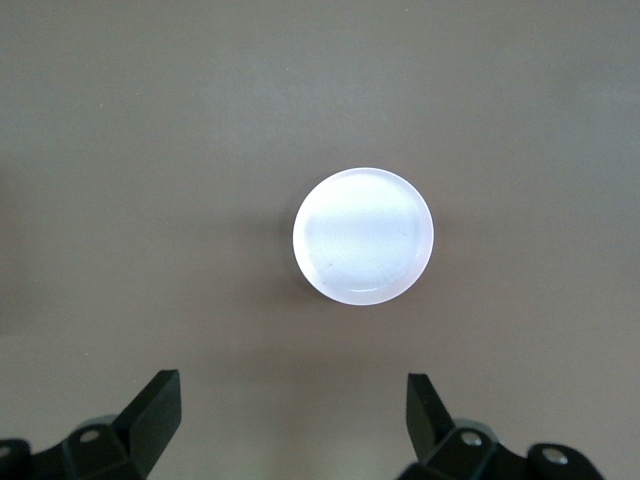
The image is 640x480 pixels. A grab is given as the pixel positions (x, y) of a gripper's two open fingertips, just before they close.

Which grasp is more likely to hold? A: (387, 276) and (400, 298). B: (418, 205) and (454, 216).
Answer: A

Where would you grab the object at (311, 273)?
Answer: [[401, 249], [437, 261]]

